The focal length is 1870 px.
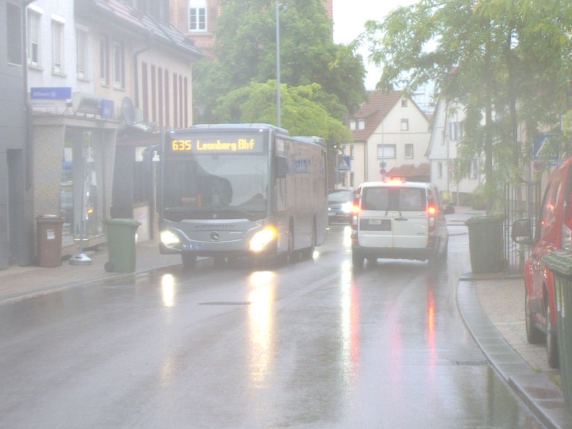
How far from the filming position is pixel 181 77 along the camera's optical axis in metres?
63.7

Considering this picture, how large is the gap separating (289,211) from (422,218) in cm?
278

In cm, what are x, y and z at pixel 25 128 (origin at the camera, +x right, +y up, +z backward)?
(-512, 168, -3674)

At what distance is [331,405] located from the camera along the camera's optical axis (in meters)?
13.6

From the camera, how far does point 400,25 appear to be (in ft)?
113

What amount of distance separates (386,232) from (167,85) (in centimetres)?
2114

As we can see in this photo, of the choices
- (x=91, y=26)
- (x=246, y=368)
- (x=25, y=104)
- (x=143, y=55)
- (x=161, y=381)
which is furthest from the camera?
(x=143, y=55)

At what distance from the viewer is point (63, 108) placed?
42051 mm

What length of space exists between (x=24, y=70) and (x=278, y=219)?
6.24 meters

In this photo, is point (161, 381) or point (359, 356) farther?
point (359, 356)

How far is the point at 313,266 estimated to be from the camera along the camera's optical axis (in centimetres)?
3939

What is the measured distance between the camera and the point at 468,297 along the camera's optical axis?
34346 millimetres

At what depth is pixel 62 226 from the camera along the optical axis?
127ft

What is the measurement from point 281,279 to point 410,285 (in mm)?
6728

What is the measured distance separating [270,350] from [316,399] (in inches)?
173

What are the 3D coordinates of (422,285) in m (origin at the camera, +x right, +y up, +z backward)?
(2.86, -1.48, -39.12)

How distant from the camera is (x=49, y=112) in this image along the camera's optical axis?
40.1 metres

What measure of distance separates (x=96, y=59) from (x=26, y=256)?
10.7 metres

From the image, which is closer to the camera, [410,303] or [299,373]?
[299,373]

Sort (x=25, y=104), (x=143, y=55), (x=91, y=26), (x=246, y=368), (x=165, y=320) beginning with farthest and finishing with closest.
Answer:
(x=143, y=55) > (x=91, y=26) > (x=25, y=104) > (x=165, y=320) > (x=246, y=368)

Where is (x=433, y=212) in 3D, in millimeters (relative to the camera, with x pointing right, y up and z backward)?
(3071, 38, -39100)

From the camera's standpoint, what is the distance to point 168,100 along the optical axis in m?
59.9

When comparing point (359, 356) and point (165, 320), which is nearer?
point (165, 320)
